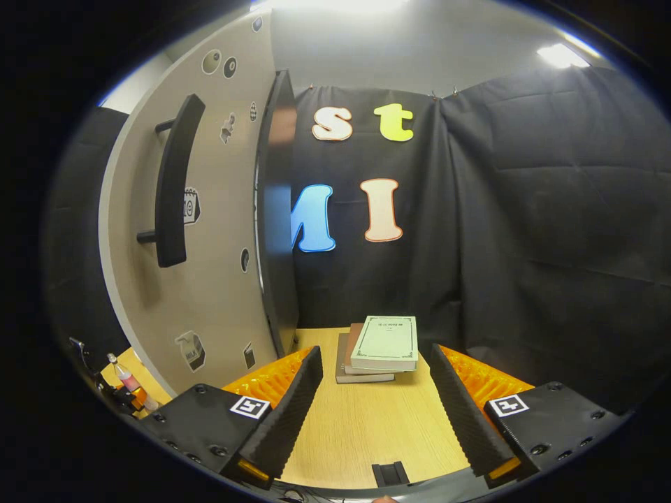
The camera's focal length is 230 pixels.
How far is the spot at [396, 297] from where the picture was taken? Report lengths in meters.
0.890m.

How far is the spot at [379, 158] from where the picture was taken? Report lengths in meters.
0.856m.

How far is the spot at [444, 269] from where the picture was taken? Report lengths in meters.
0.831m.

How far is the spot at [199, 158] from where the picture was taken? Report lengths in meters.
0.205m.

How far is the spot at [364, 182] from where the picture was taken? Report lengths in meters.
0.858m.

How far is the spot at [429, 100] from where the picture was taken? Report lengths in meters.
0.839m.

